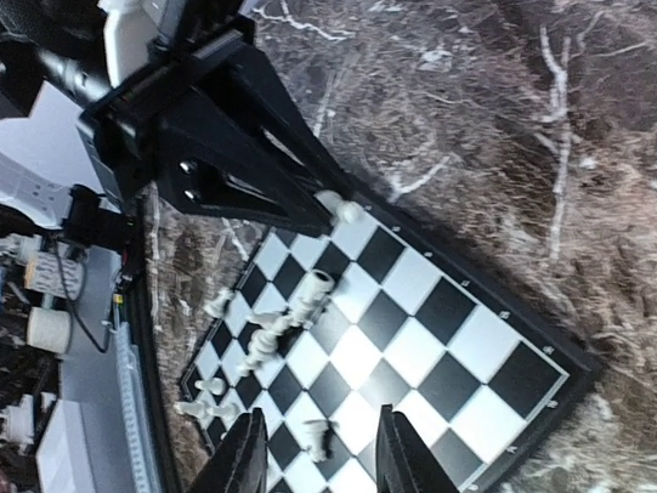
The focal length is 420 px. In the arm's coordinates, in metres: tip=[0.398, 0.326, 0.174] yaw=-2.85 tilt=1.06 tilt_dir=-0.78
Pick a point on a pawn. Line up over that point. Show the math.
Pawn: at (216, 387)
Spot straight below the gripper: (499, 402)
Offset right in the image ≈ -0.252 m
Offset up in the image ≈ 0.015 m
Image right, in the arm's axes = (cos(yaw), sin(yaw)) = (cos(-2.85), sin(-2.85)) = (-0.958, -0.287)
Image up, in the arm's axes = (-sin(yaw), cos(yaw)) = (0.287, -0.958)
Move = offset right · image right + offset up · image up = -0.252 · (-0.958, -0.287) + 0.015 · (0.287, -0.958) = (0.246, 0.058) m
Goal = tip + move = (0.398, 0.326) + (0.246, 0.058) = (0.644, 0.384) m
Length of the move = √(0.246² + 0.058²) = 0.253 m
Lined up to begin with (within 0.02 m)? 0.253 ≥ 0.02, so no
